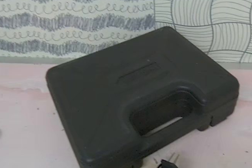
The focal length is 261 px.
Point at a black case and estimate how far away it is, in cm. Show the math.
Pixel: (140, 103)
Edges: (66, 133), (222, 67)
Span in the image = √((222 − 66)² + (133 − 67)²) = 169 px
Real span ≈ 22.8 cm
Depth = focal length × real span / span in the image = 261 × 22.8 / 169 = 35.2 cm
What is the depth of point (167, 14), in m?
0.47
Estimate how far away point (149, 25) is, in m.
0.48
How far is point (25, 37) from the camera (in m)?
0.52
